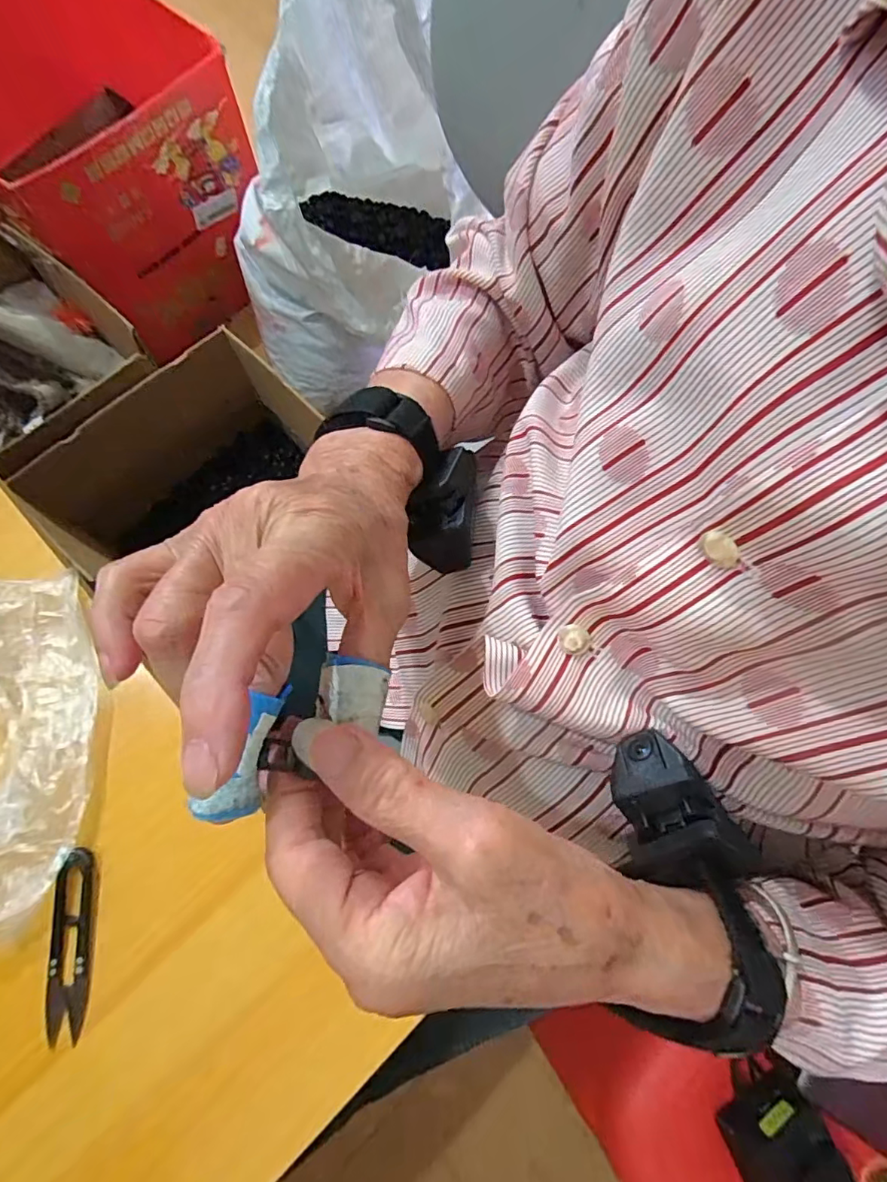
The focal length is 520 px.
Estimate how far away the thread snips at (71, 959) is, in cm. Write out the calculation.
Edge pixels: (73, 848), (57, 1044)
Actual span ≈ 11.6 cm
Span in pixels = sqrt((73 - 57)^2 + (1044 - 848)^2) = 197 px
Distance = focal length * actual span / span in pixels = 520 * 11.6 / 197 = 30.6 cm
